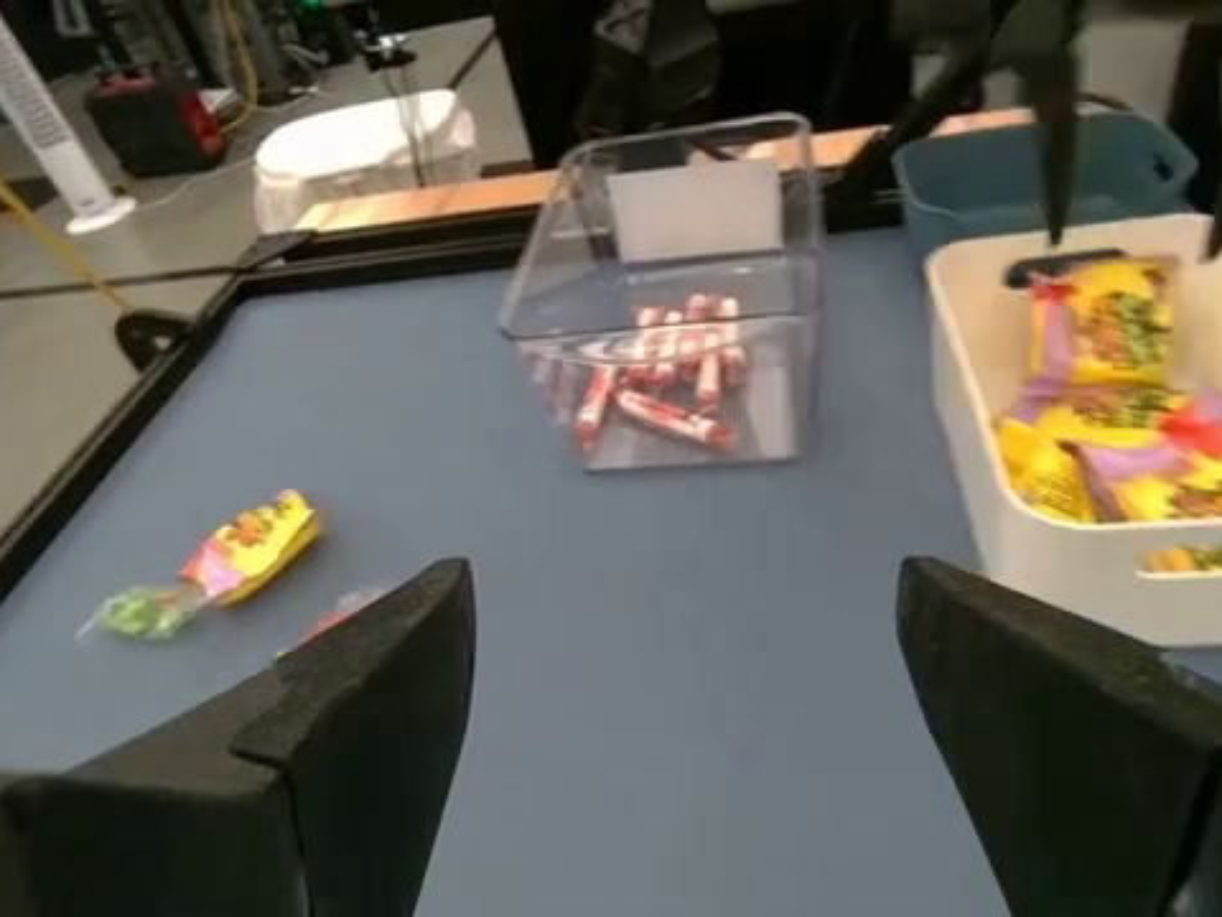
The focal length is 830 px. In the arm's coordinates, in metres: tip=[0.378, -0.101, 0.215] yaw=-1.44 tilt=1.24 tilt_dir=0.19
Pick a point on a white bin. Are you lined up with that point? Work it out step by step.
White bin: pixel (1070, 564)
Where the gripper would land if it went straight down: below the picture
Offset right in the picture ≈ 0.128 m
Offset up in the picture ≈ 0.128 m
Picture right, in the arm's axes = (cos(yaw), sin(yaw)) = (cos(-1.44), sin(-1.44)) = (0.130, -0.991)
Picture up, in the arm's axes = (-sin(yaw), cos(yaw)) = (0.991, 0.130)
Move = offset right * picture right + offset up * picture up = 0.128 * (0.130, -0.991) + 0.128 * (0.991, 0.130) = (0.143, -0.110) m
Target = tip + move = (0.378, -0.101) + (0.143, -0.110) = (0.521, -0.211) m
Distance to move = sqrt(0.143^2 + (-0.110)^2) = 0.180 m
Lined up (within 0.02 m)? 0.180 >= 0.02, so no
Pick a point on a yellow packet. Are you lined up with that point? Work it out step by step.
Yellow packet: pixel (1042, 467)
Where the gripper would land if it went straight down: below the picture
Offset right in the picture ≈ 0.145 m
Offset up in the picture ≈ 0.192 m
Picture right, in the arm's axes = (cos(yaw), sin(yaw)) = (cos(-1.44), sin(-1.44)) = (0.130, -0.991)
Picture up, in the arm's axes = (-sin(yaw), cos(yaw)) = (0.991, 0.130)
Move = offset right * picture right + offset up * picture up = 0.145 * (0.130, -0.991) + 0.192 * (0.991, 0.130) = (0.209, -0.119) m
Target = tip + move = (0.378, -0.101) + (0.209, -0.119) = (0.587, -0.220) m
Distance to move = sqrt(0.209^2 + (-0.119)^2) = 0.241 m
Lined up (within 0.02 m)? 0.241 >= 0.02, so no
